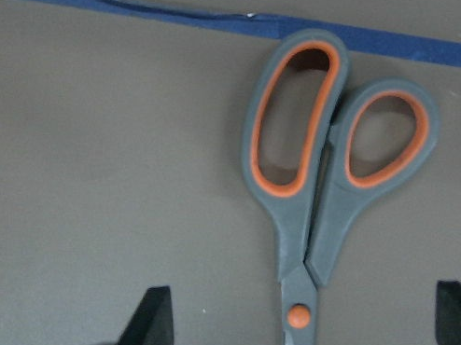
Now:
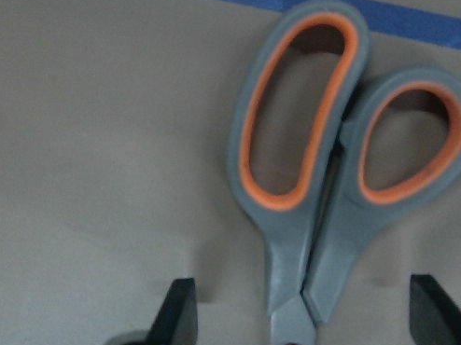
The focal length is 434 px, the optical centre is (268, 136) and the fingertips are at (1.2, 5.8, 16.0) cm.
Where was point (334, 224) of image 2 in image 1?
[328, 206]
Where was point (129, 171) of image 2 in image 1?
[160, 172]
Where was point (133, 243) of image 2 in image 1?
[167, 230]
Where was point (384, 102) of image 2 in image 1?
[362, 107]
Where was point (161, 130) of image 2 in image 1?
[186, 138]
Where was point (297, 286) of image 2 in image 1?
[300, 257]
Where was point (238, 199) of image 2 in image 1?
[250, 190]
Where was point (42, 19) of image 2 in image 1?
[84, 54]
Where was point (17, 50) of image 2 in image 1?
[64, 80]
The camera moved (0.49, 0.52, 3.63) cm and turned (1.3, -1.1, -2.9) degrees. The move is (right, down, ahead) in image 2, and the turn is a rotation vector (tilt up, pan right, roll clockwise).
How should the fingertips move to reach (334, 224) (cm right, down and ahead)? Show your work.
In image 1: (328, 206)
Lens distortion: small
Corrected for the turn = (328, 206) rotated by (-1.3, 1.1, 2.9) degrees = (333, 220)
Parallax in y = 220 - 224 = -4 px, too small to triangulate
Depth by eye ≈ 14.5 cm
Right of the camera = (x - centre x) × depth / focal length = (334 - 268) × 14.5 / 434 = 2.2 cm
Down from the camera = (y - centre y) × depth / focal length = (224 - 136) × 14.5 / 434 = 2.9 cm
From the fingertips = (right, down, depth) - fingertips = (2.2, 2.9, 14.5) - (1.2, 5.8, 16.0) = (1.0, -2.9, -1.5) cm
Between the fingers? no
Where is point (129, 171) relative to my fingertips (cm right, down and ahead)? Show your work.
In image 1: (160, 172)
Lens distortion: small
Corrected for the turn = (160, 172) rotated by (-1.3, 1.1, 2.9) degrees = (167, 176)
Parallax in x = 167 - 129 = 38 px
Pixels from centre = 167 - 268 = -101 px
Depth = (focal length × move right - pixels from centre × move ahead) / parallax = (434 × 0.49 - (-101) × 3.63) / 38 = (212.66 - (-366.63)) / 38 = 579.29 / 38 = 15.2 cm
Right of the camera = (x - centre x) × depth / focal length = (129 - 268) × 15.2 / 434 = -4.9 cm
Down from the camera = (y - centre y) × depth / focal length = (171 - 136) × 15.2 / 434 = 1.2 cm
From the fingertips = (right, down, depth) - fingertips = (-4.9, 1.2, 15.2) - (1.2, 5.8, 16.0) = (-6.1, -4.6, -0.8) cm
Between the fingers? no
